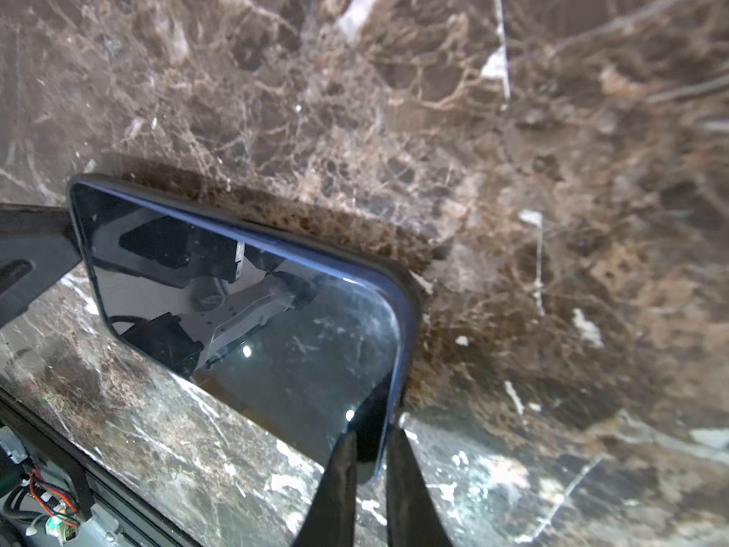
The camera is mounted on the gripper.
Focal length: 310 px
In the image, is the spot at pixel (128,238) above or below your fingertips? In the image, the spot at pixel (128,238) is above the fingertips.
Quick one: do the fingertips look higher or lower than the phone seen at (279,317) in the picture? The fingertips are lower in the picture.
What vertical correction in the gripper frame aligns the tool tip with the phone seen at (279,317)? Shift 32 millimeters up.
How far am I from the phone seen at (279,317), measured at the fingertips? 46 millimeters, roughly.
